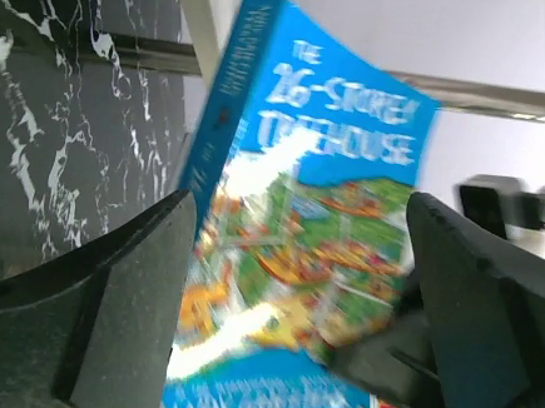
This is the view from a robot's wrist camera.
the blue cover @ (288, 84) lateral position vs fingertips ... left by 0.8 cm
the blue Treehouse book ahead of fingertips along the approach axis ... 5.2 cm
